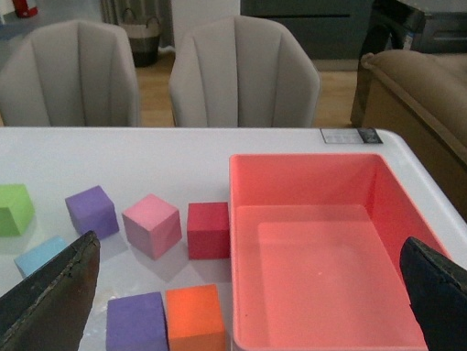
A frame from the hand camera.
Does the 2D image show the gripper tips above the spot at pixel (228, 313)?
Yes

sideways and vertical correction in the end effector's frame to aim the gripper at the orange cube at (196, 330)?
Left by 3.4 centimetres, down by 27.4 centimetres

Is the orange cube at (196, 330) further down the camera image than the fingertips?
Yes

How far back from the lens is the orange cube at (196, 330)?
38.5 centimetres

